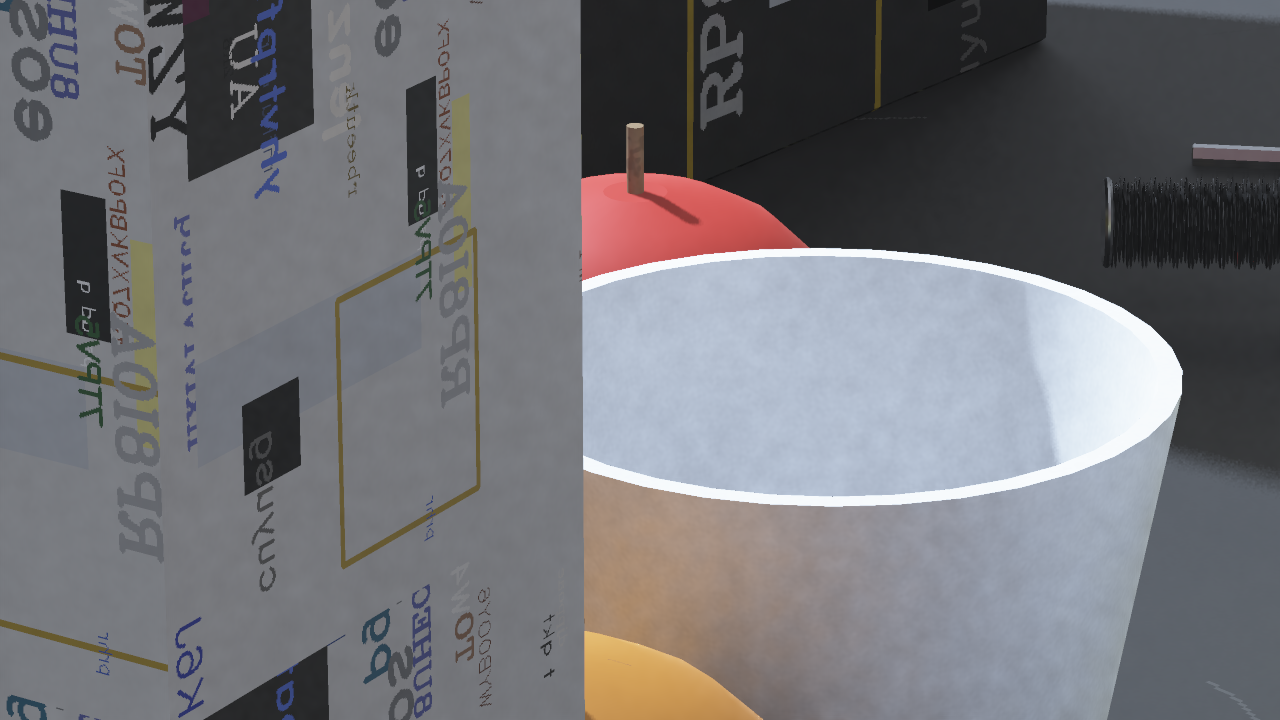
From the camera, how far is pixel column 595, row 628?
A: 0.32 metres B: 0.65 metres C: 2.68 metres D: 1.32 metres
B
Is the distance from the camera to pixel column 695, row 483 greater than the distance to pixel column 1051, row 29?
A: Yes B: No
B
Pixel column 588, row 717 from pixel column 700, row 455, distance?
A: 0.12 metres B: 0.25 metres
A
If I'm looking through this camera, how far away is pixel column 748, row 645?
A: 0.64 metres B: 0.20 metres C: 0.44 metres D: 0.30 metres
A
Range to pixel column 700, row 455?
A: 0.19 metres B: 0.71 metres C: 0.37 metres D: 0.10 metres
B
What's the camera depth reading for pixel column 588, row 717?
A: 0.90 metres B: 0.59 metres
B
